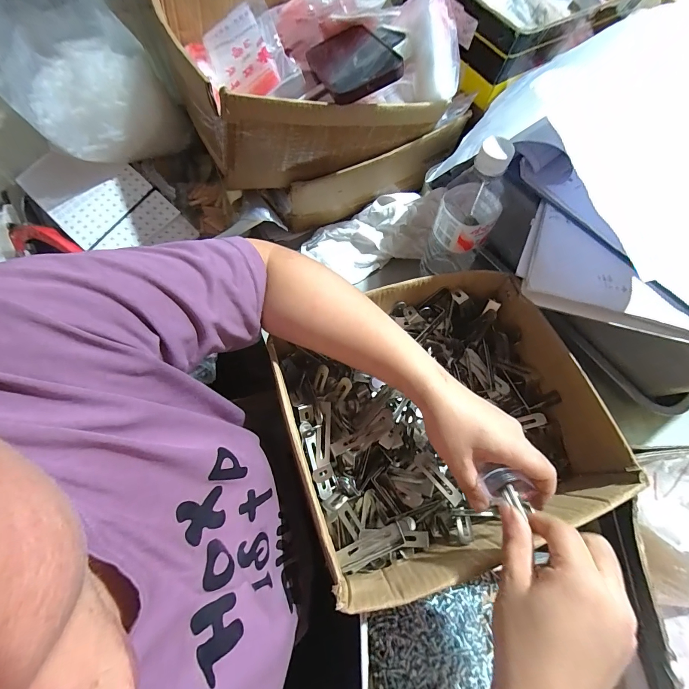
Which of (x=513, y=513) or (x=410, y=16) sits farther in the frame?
(x=410, y=16)

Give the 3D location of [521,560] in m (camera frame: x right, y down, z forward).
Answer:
(0.125, 0.153, 0.234)

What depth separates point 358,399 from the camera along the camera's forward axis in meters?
0.382

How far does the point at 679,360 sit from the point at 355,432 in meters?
0.372

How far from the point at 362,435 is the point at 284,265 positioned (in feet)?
0.645

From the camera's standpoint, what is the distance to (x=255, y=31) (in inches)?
16.48

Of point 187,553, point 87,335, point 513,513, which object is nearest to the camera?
point 87,335

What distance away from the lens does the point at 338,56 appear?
17.71 inches

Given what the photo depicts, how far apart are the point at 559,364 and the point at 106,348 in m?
0.415

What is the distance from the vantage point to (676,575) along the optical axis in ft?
1.040

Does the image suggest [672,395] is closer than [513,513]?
No

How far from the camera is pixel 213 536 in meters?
0.257

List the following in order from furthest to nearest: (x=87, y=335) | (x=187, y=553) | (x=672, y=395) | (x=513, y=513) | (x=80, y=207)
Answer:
(x=80, y=207) → (x=672, y=395) → (x=513, y=513) → (x=187, y=553) → (x=87, y=335)

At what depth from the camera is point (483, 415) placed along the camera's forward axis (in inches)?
11.00

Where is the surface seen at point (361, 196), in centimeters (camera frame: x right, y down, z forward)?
(2.6, -23.5, 52.6)

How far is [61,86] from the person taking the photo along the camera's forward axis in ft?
1.288

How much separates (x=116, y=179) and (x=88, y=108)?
0.081 m

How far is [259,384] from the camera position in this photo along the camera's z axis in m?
0.905

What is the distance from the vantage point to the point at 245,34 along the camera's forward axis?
0.418 meters

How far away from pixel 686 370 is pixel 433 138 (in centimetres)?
43.3

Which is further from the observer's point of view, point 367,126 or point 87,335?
point 367,126

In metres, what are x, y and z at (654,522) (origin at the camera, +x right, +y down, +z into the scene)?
(0.286, 0.165, 0.305)

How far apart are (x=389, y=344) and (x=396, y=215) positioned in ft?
1.008
